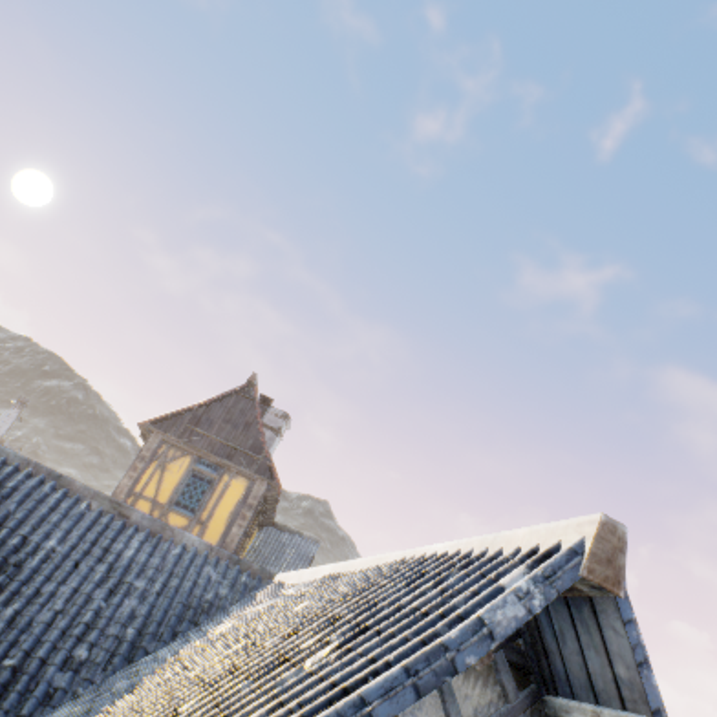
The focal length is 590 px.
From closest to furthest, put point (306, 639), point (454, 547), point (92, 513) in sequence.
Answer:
point (306, 639), point (454, 547), point (92, 513)

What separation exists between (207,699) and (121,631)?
5.09 m

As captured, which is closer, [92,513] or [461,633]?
[461,633]

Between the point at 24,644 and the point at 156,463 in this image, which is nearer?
the point at 24,644

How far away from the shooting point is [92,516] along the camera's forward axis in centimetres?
884

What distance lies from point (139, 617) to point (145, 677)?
8.02 feet

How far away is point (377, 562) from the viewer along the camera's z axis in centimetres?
524

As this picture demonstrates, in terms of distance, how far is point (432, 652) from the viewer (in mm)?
2266

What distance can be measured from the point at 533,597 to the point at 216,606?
721 cm

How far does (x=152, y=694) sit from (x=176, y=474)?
15360 mm

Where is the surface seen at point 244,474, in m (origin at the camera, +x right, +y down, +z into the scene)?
(-3.63, 3.88, 19.48)

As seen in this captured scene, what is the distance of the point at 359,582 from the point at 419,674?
2399 millimetres

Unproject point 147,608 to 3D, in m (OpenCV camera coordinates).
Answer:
(-2.76, 3.36, 8.02)

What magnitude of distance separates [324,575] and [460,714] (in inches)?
149

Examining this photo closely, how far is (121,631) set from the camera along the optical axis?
25.0ft

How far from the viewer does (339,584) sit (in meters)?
5.19

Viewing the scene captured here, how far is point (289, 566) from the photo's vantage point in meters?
23.2

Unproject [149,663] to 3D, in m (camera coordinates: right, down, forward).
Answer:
(-2.27, 3.39, 6.65)

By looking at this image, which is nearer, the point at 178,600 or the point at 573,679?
the point at 573,679

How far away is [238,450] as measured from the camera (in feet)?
65.4

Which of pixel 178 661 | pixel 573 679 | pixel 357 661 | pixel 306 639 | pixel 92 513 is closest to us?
pixel 357 661

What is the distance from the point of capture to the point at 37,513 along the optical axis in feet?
27.8

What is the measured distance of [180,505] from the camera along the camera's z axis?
61.7 ft
